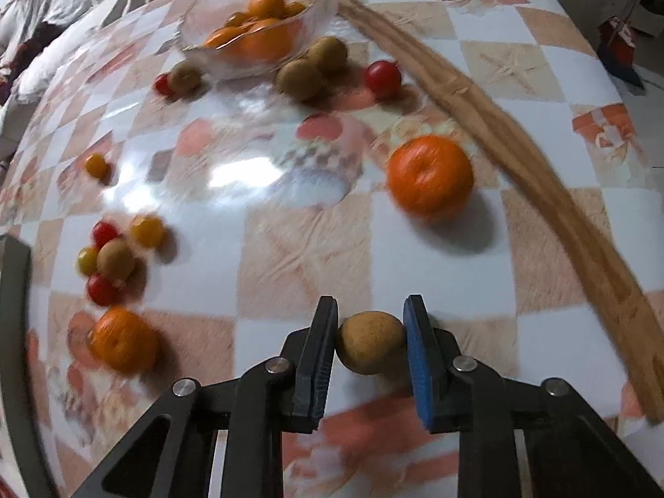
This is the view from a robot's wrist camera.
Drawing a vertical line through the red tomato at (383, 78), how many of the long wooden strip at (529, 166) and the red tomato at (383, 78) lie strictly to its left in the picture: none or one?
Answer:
none
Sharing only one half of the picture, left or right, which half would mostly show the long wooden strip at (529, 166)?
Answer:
right
